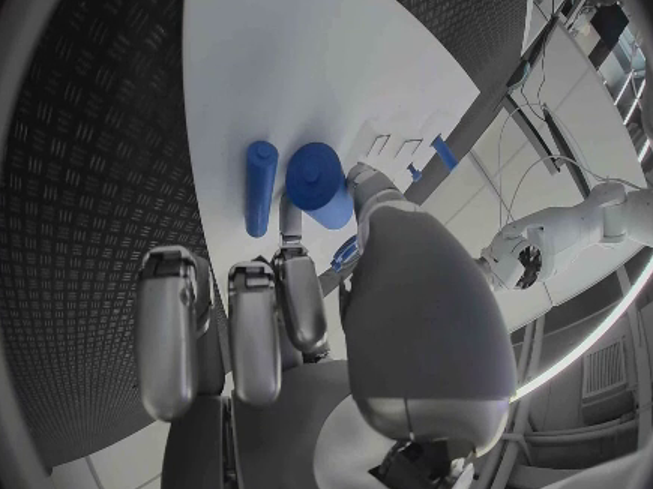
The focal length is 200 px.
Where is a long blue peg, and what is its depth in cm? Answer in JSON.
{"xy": [261, 186], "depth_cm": 8.6}
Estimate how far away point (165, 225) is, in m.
0.08
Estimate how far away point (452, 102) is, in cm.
20.3
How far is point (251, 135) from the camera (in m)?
0.08
